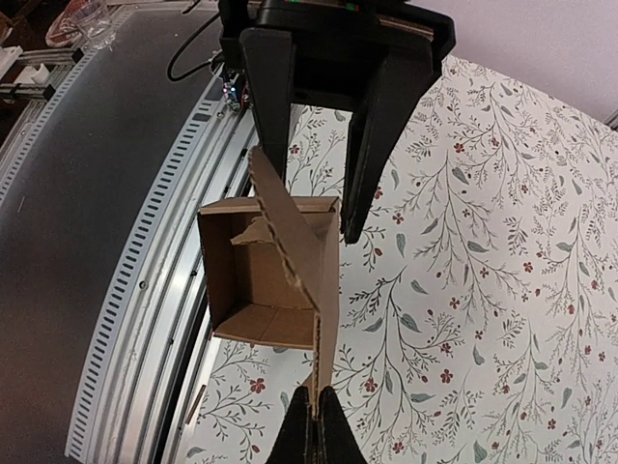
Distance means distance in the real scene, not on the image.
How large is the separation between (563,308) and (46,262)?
0.782 metres

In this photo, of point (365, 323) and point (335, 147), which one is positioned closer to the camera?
point (365, 323)

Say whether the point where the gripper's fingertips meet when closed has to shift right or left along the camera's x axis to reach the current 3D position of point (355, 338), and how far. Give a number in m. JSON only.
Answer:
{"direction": "right", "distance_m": 0.052}

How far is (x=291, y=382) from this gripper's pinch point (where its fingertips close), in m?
0.288

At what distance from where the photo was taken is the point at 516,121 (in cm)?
49.1

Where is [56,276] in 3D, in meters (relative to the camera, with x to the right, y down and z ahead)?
(-0.377, 0.069, 0.385)

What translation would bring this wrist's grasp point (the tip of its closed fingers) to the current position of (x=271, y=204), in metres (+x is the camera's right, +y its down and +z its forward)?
(-0.013, -0.060, 0.004)

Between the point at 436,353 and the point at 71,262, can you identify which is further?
the point at 71,262

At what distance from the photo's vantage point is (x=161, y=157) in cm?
45.1

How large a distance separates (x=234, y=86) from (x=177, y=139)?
0.120 metres

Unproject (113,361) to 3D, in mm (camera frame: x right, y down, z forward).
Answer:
(-255, 169, 350)

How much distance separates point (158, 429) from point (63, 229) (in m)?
0.325

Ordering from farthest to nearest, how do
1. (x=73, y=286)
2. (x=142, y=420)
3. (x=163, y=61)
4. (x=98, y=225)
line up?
(x=163, y=61), (x=98, y=225), (x=73, y=286), (x=142, y=420)

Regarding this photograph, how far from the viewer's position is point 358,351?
14.40 inches

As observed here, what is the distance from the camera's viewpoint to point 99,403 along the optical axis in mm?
329

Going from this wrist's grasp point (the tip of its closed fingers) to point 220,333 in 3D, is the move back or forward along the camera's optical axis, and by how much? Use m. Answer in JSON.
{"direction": "forward", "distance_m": 0.170}

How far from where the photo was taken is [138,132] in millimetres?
467

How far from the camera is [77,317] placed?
36.7 centimetres

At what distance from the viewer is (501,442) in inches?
12.56

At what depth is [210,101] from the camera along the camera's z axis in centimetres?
48.8

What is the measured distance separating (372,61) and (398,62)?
14 millimetres

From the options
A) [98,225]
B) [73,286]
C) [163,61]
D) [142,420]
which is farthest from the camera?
[163,61]

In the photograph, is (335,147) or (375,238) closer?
(375,238)

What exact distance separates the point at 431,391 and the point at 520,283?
19.7cm

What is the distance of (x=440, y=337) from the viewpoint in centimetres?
37.0

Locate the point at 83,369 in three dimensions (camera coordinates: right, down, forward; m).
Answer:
(-0.306, 0.188, 0.343)

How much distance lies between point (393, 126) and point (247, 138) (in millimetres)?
379
